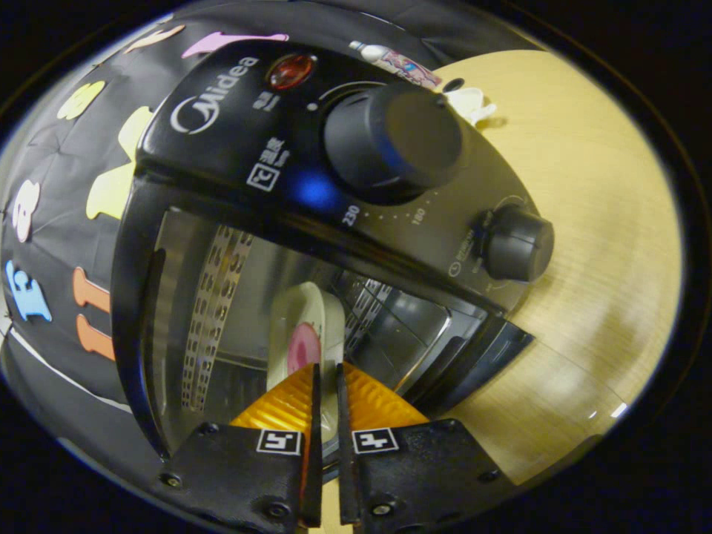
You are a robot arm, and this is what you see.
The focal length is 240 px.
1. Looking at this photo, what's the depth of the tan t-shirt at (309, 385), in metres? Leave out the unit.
No tan t-shirt visible
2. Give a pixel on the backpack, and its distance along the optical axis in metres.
Not in this picture
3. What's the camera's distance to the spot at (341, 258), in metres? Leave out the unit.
0.071
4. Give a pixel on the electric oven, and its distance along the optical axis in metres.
(322, 222), 0.062 metres
